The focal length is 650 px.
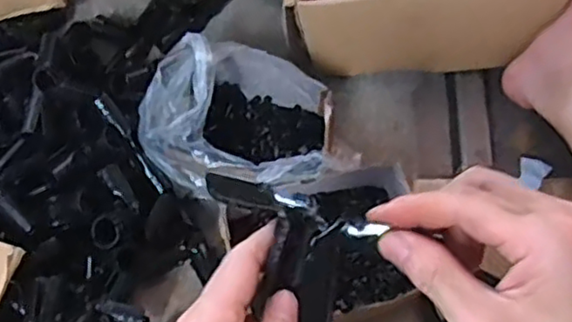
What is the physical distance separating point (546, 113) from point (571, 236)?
52.3 centimetres

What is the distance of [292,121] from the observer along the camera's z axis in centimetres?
85.6

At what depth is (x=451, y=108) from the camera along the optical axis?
874mm

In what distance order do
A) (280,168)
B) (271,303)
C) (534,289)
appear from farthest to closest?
1. (280,168)
2. (271,303)
3. (534,289)

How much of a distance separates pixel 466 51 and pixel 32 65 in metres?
0.530

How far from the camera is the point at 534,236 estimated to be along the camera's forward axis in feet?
0.893

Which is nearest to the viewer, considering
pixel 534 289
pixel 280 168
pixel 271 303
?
pixel 534 289

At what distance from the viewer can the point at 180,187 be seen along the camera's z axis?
0.738 m

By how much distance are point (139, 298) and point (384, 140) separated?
14.62 inches

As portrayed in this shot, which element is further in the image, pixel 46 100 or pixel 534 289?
pixel 46 100

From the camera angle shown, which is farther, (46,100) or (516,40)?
(516,40)

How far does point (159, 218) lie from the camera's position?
0.719 metres

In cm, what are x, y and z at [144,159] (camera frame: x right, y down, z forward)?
(-16.3, -0.2, 74.2)

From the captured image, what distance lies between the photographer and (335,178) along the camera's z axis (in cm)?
73.7

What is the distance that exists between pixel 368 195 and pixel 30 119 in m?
0.396

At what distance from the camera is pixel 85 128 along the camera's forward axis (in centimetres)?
73.4

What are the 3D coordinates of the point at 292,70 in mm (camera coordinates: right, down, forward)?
(8, -111, 805)

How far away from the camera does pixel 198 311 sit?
0.283 m

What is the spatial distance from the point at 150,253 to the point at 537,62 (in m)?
0.500

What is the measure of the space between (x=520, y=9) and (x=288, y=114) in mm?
306

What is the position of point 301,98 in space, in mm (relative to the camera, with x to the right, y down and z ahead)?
(19, -81, 841)

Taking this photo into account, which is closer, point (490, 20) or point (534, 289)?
point (534, 289)

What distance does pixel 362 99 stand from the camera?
89.1 cm
